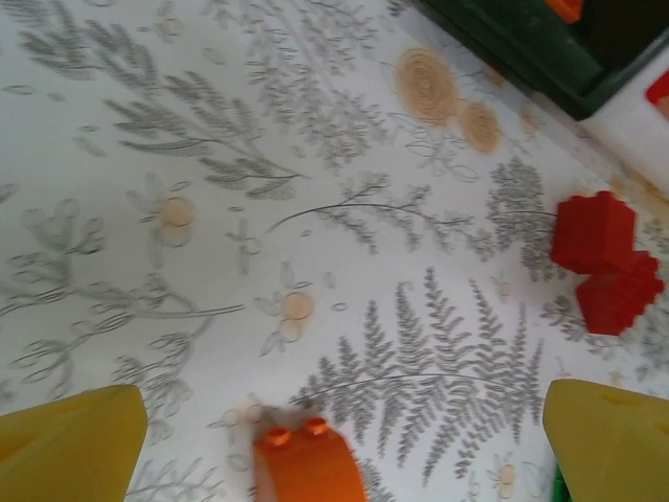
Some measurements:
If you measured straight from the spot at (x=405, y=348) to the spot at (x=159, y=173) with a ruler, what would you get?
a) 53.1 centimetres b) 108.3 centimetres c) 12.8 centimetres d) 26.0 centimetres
c)

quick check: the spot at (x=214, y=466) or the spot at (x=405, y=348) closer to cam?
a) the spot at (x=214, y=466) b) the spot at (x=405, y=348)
a)

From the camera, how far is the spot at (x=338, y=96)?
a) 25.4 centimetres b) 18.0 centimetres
b)

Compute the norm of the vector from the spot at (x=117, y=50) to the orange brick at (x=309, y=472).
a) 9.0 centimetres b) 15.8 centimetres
b)

